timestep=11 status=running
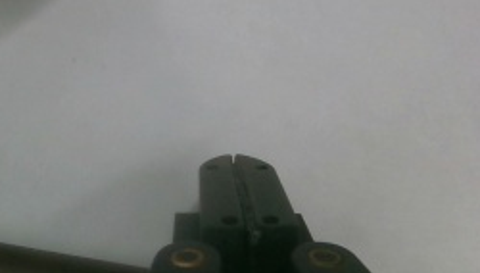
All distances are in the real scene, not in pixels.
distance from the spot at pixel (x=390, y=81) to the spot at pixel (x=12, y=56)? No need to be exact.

I'd say 12 centimeters.

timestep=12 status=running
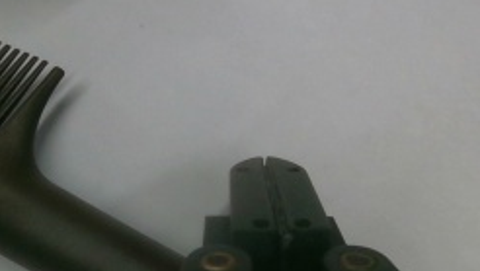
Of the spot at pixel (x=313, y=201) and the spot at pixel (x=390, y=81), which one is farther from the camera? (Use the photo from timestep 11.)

The spot at pixel (x=390, y=81) is further.

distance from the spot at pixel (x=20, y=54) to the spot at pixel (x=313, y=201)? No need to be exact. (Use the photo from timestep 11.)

It comes to 9 centimeters.

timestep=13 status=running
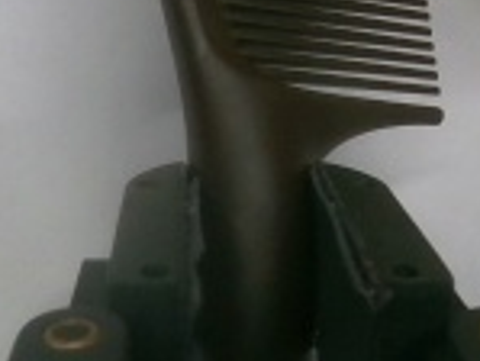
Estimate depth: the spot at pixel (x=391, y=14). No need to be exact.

Estimated at 10 centimeters.

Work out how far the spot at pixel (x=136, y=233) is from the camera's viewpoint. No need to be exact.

8 centimeters from the camera.

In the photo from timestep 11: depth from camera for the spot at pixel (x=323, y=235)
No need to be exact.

It's about 12 centimeters away.

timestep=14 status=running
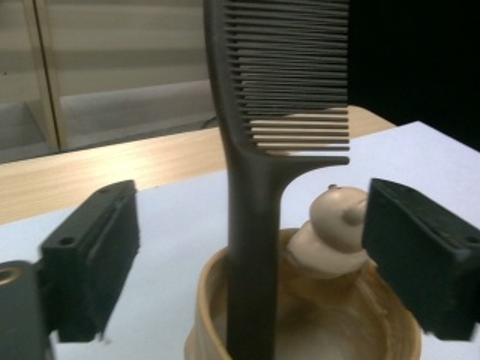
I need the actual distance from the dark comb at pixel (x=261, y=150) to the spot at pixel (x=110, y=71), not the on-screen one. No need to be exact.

I'd say 133 centimeters.

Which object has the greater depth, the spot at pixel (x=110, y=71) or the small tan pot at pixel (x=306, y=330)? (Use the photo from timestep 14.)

The spot at pixel (x=110, y=71) is more distant.

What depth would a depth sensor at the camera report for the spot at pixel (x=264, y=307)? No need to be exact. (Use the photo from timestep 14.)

It's about 9 centimeters away.

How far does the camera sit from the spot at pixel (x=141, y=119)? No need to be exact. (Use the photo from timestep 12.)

The camera is 12 centimeters from the spot at pixel (x=141, y=119).

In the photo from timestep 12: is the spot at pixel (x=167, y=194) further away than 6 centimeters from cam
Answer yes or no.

Yes.

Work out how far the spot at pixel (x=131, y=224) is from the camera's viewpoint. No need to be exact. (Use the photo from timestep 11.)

Depth: 10 centimeters.

